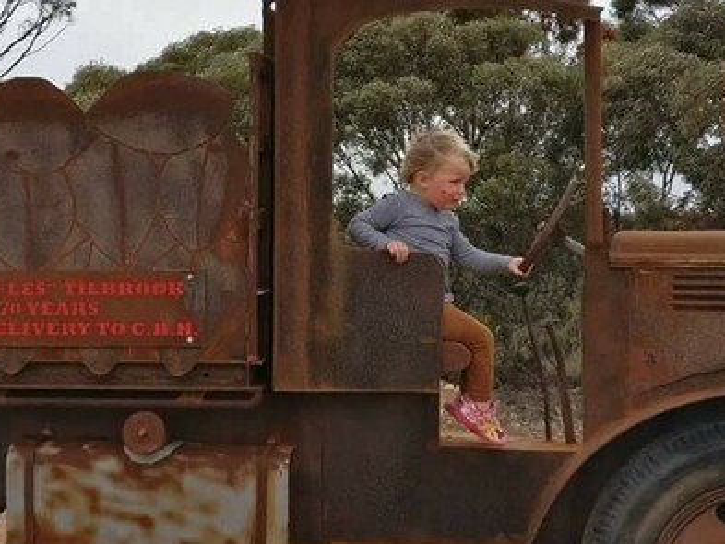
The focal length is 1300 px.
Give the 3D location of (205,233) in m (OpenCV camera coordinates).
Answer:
(-0.53, -0.13, 4.33)

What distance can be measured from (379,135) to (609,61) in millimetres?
3599

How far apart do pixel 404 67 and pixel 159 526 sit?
13.8 metres

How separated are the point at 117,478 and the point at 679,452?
1854mm

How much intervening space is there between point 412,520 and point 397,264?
896mm

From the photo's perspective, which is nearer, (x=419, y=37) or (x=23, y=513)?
(x=23, y=513)

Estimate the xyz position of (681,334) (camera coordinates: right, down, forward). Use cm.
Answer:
(104, 21, 436)

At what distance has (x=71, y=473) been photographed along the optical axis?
4.40 m

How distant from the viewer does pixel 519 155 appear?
54.9 ft

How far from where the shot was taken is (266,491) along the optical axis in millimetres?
4355

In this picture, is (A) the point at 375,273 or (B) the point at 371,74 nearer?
(A) the point at 375,273

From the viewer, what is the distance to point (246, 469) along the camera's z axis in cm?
437

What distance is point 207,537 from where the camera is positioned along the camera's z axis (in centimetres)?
437

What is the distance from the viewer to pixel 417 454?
448cm

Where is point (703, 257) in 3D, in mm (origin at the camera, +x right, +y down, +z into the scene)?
(1114, -46, 4394)

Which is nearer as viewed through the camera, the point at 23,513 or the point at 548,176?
the point at 23,513

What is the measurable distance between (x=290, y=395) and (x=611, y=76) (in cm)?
1355

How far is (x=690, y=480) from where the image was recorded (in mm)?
4153

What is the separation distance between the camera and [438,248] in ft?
15.0

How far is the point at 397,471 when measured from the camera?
177 inches

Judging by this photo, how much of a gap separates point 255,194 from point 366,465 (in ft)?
3.33
